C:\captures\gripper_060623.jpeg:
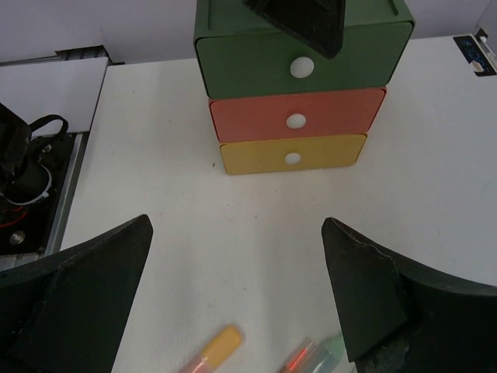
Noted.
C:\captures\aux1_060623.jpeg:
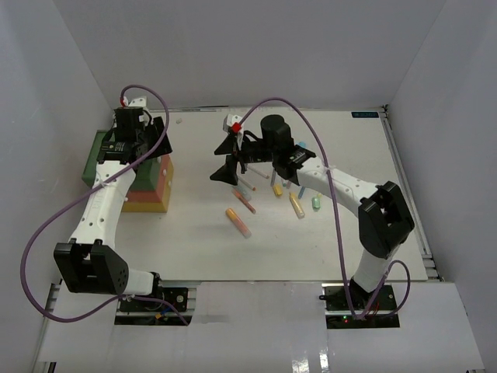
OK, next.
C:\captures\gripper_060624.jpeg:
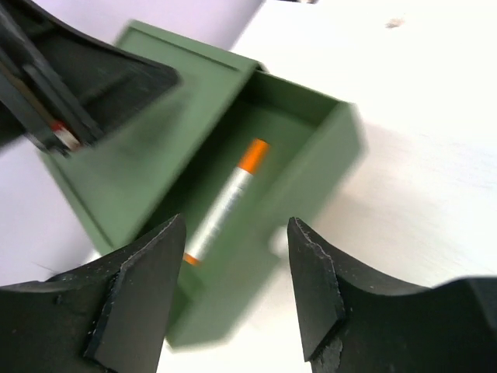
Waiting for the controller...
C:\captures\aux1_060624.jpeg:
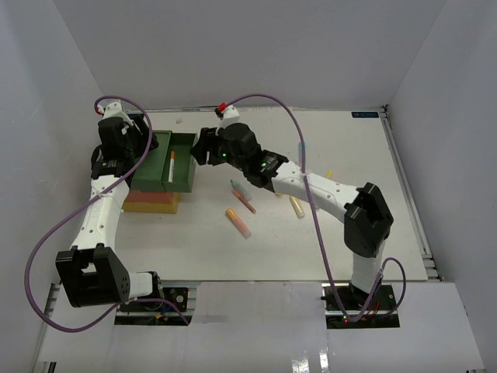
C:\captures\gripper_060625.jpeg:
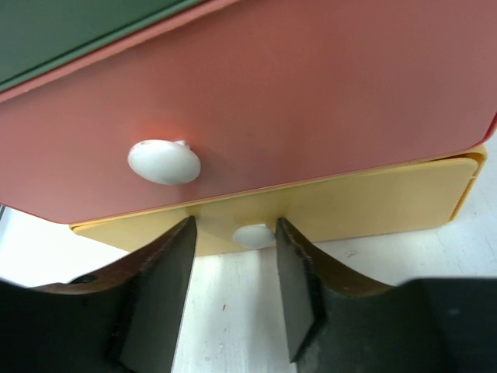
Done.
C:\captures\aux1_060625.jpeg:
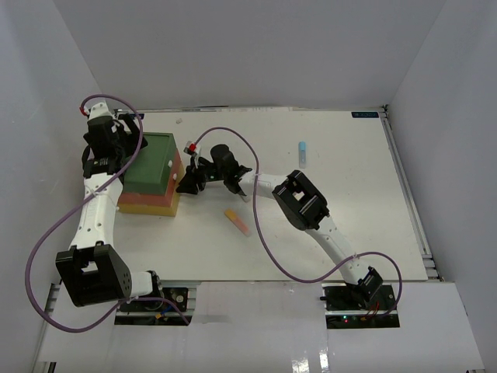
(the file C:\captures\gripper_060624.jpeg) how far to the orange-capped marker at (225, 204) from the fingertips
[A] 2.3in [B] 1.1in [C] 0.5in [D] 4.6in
D
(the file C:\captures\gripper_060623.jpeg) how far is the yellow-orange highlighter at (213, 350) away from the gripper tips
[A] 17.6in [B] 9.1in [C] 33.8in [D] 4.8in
B
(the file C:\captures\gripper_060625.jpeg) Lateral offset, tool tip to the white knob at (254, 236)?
0.4in to the right
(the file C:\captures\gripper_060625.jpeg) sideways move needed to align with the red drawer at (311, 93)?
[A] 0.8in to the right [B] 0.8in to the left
A
